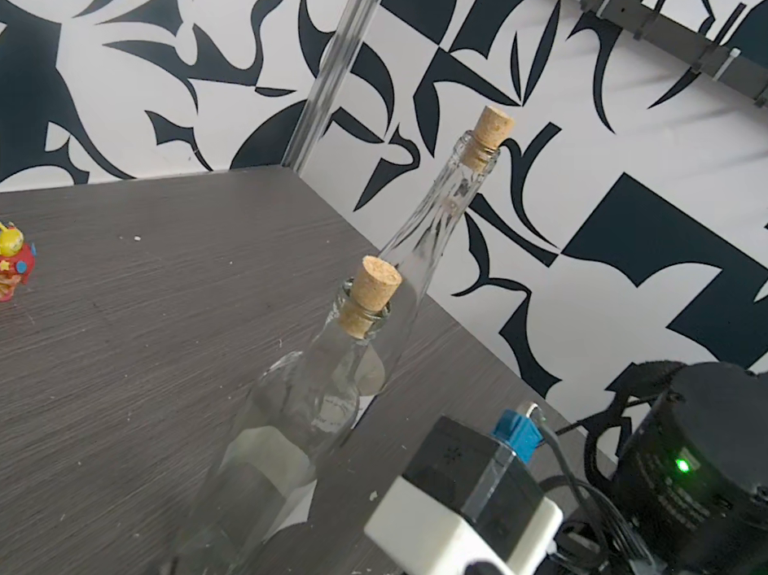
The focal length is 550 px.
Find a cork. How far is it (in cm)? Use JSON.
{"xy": [375, 280], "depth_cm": 26.8}
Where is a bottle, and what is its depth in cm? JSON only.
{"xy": [300, 405], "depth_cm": 29.9}
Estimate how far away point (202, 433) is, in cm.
49.3
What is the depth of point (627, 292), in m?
0.76
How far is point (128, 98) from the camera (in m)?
0.70
